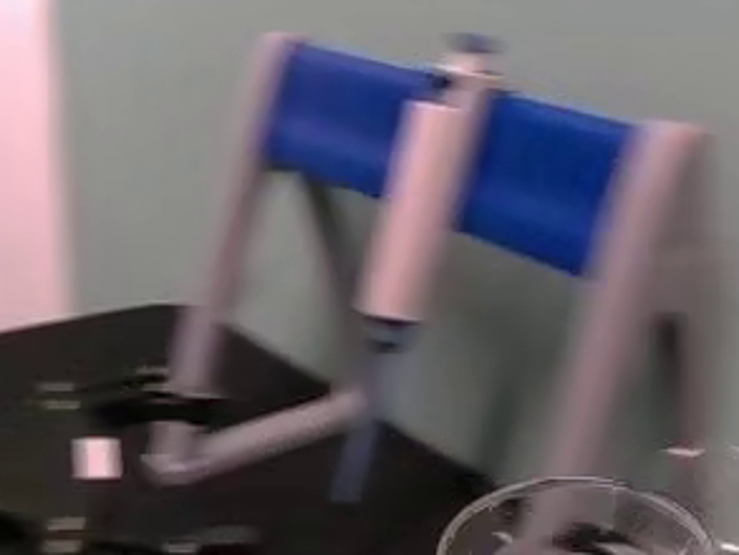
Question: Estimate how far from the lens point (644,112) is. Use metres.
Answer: It's 0.504 m away.

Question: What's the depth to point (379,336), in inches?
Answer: About 18.6 in.

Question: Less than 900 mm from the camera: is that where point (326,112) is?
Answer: Yes.

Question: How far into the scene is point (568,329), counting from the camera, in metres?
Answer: Depth: 0.574 m.

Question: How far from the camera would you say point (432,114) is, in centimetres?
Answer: The camera is 45.2 cm from point (432,114).

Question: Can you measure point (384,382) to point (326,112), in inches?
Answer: Close to 6.2 in.

